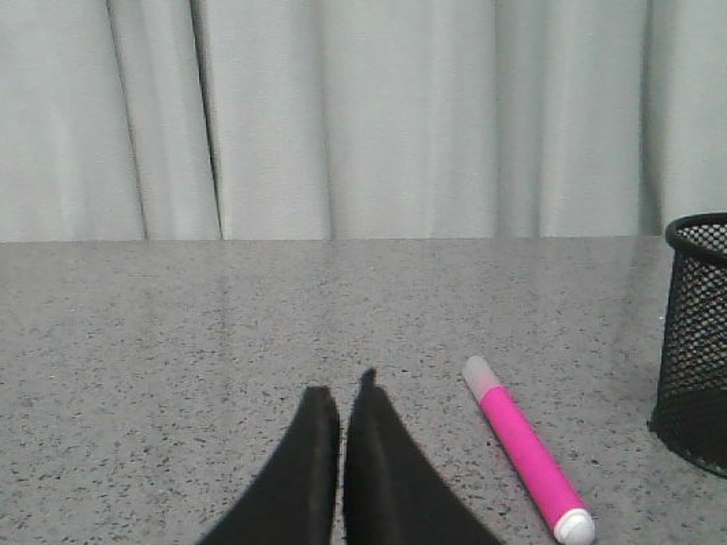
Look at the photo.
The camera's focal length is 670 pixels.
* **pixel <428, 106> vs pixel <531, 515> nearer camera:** pixel <531, 515>
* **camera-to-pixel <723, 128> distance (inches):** 24.1
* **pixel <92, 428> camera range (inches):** 13.1
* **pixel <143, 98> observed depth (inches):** 23.8
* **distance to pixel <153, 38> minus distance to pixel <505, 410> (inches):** 10.1
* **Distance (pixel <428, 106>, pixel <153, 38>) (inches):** 9.8
